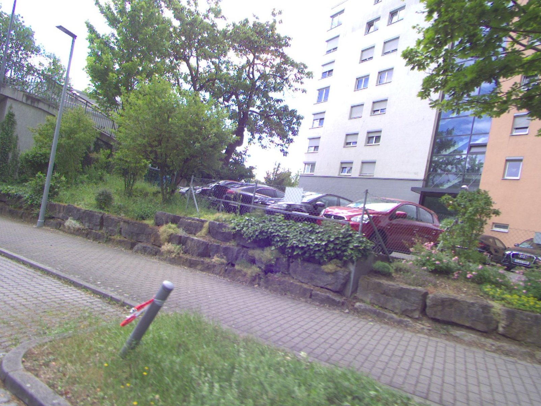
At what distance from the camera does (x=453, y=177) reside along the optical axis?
29.3 m

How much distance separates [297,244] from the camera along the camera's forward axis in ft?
20.5

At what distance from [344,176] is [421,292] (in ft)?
93.0

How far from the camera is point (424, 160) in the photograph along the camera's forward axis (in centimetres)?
2624

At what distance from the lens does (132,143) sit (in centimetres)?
1017

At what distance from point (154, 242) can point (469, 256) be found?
6.95 m

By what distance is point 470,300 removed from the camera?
16.1 feet

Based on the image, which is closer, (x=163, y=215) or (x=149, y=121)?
(x=163, y=215)

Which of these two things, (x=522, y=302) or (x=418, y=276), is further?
(x=418, y=276)

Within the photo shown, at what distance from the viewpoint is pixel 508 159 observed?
71.0 feet

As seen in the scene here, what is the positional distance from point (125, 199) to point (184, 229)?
357 cm

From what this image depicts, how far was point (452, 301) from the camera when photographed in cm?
493

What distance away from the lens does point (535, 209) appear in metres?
20.0

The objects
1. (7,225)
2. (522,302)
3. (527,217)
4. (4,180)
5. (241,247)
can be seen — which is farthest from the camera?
(527,217)

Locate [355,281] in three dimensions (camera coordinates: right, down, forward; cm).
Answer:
(148, 133, 585)

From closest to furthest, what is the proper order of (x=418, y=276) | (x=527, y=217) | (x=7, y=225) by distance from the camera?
(x=418, y=276)
(x=7, y=225)
(x=527, y=217)

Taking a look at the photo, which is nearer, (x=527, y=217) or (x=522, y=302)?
(x=522, y=302)

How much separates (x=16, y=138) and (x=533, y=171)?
28.4 metres

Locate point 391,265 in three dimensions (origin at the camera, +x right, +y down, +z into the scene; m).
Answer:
(2.26, 1.13, 6.32)

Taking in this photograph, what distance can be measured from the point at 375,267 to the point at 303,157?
32.9 meters

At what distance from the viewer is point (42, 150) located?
14.9m

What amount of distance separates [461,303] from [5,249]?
8309mm

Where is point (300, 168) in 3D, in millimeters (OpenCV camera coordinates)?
(3932, -4373, 44859)
